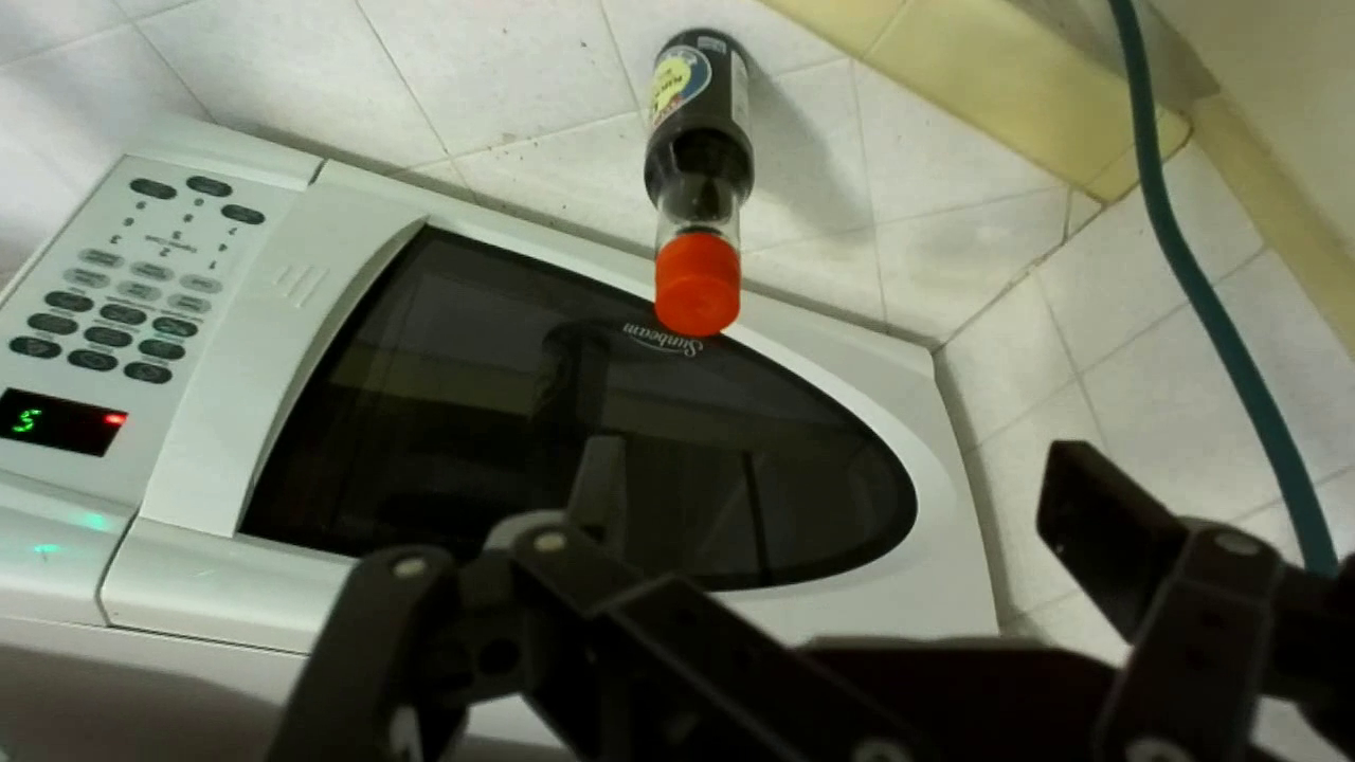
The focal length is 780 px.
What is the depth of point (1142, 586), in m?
0.12
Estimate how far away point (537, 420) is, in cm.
37.7
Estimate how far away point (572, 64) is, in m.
0.39
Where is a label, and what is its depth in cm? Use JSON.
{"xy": [680, 80], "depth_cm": 34.3}
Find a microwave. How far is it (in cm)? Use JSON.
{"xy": [326, 358], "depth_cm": 34.2}
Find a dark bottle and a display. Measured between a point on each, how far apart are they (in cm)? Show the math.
Dark bottle: pixel (699, 155), depth ≈ 31.3 cm
Display: pixel (49, 421), depth ≈ 27.9 cm
Difference across the image ≈ 25.7 cm
Depth difference = 31.3 − 27.9 = 3.4 cm
Distance = √(difference across the image² + depth difference²) = √(25.7² + 3.4²) = 25.9 cm
